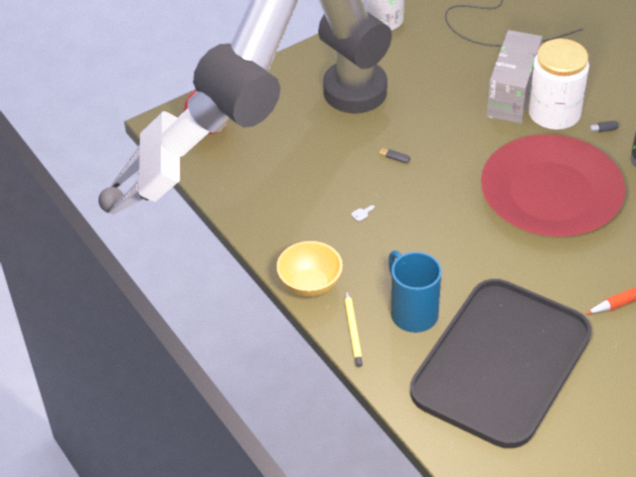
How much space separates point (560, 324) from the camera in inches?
76.38

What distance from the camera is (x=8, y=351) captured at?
2860mm

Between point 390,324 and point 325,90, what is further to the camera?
point 325,90

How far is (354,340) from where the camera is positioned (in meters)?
1.921

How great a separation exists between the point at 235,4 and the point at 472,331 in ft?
6.290

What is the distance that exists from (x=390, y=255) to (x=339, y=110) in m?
0.399

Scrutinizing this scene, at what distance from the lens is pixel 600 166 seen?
2138 millimetres

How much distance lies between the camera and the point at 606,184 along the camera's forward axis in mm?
2114

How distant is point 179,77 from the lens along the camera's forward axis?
344.2cm

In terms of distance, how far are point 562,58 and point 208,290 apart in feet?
3.635

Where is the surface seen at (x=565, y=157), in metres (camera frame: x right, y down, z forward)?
(0.398, -0.130, 2.161)

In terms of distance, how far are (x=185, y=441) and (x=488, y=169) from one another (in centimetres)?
71.1

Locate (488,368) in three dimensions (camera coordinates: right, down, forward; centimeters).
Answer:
(23.9, 18.2, 189.1)

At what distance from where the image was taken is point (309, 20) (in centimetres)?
358.2

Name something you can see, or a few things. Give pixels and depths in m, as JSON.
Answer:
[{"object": "mug", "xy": [411, 301], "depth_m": 1.889}, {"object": "plug", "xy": [604, 126], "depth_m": 2.199}]

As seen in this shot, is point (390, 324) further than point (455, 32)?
No

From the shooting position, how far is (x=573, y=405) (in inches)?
72.75

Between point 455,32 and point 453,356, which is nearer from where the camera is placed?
point 453,356
